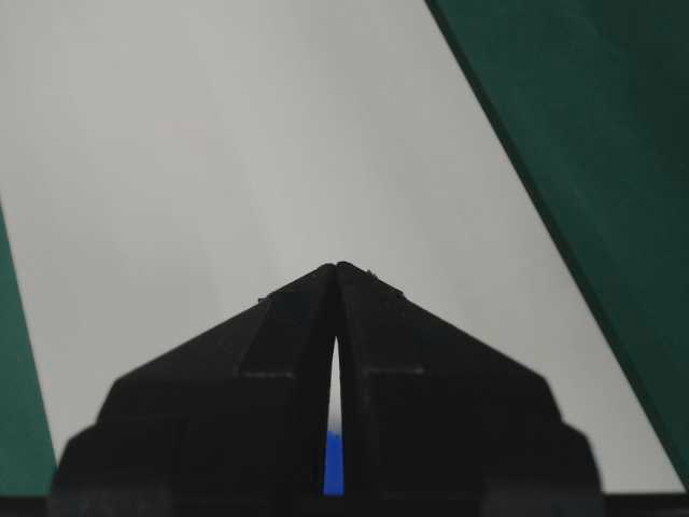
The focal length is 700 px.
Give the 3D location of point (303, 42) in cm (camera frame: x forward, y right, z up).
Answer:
(35.7, -1.9, 11.5)

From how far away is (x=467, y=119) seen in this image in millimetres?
333

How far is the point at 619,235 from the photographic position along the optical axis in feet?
1.01

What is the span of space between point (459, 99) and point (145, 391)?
285 millimetres

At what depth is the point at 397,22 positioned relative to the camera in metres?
0.36

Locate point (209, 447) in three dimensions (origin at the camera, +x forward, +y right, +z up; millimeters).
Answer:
(71, -13, -18)

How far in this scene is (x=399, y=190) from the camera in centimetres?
32.2

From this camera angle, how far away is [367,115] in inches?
13.30

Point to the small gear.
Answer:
[335,469]

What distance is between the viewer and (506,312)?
0.972 feet

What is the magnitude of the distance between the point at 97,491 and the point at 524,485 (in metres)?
0.04

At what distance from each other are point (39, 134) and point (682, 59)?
1.049ft

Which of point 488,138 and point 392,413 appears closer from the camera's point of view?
point 392,413

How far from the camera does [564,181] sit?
32.1cm

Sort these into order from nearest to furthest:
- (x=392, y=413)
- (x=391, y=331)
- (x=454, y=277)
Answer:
(x=392, y=413) < (x=391, y=331) < (x=454, y=277)

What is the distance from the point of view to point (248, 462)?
0.07 meters

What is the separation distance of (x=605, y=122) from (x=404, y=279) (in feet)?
0.41

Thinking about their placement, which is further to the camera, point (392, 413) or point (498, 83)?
point (498, 83)
